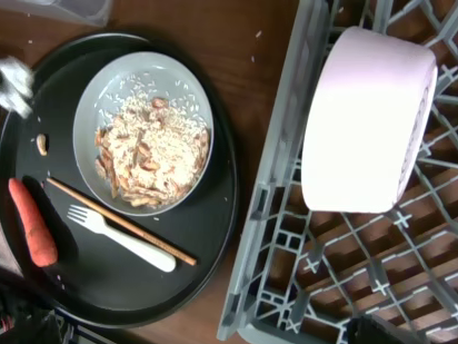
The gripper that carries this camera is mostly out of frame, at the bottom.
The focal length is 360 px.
**Along the approach direction, how far is the shallow black tray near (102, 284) past the fingertips in mm? Roughly is fine. Tell me briefly.**
311mm forward.

**Is the thin wooden chopstick on the gripper's right or left side? Tell me briefly.**
Left.

**Looking down the gripper's axis, how far ahead of the tips is the thin wooden chopstick in mm? Roughly is fine. Tell me briefly.**
Roughly 330mm.

